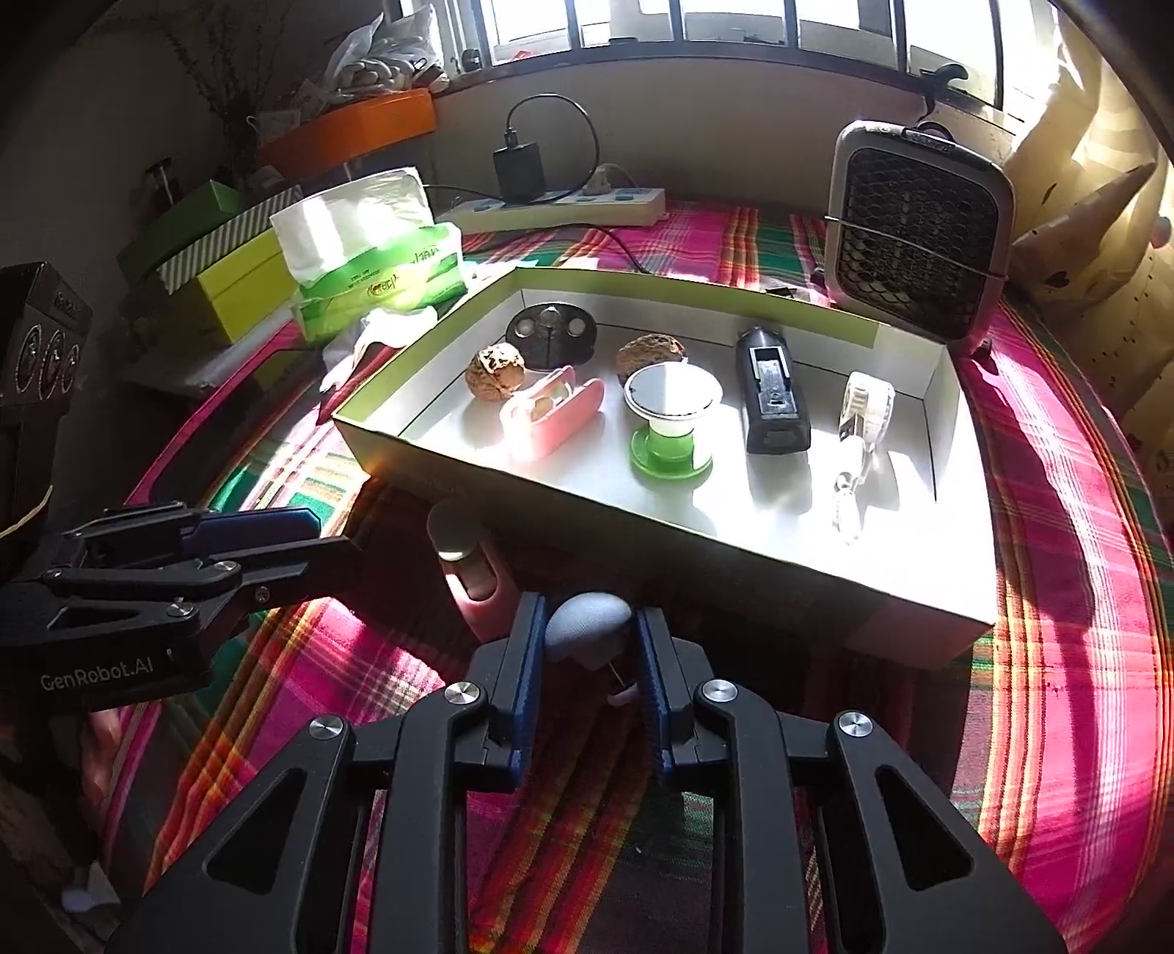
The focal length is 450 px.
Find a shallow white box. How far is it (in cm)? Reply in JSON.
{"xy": [915, 541], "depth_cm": 13.3}
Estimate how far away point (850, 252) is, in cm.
20.5
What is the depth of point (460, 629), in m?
0.14
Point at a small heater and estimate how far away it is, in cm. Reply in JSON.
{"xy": [919, 213], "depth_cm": 15.7}
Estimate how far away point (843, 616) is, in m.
0.11
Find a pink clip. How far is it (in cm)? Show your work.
Pixel: (552, 409)
Endpoints: (531, 386), (571, 435)
Apparent span = √((571 - 531)² + (435 - 386)²) = 63 px
True span ≈ 2.7 cm
Depth = focal length · true span / apparent span = 450 · 2.7 / 63 = 19.3 cm
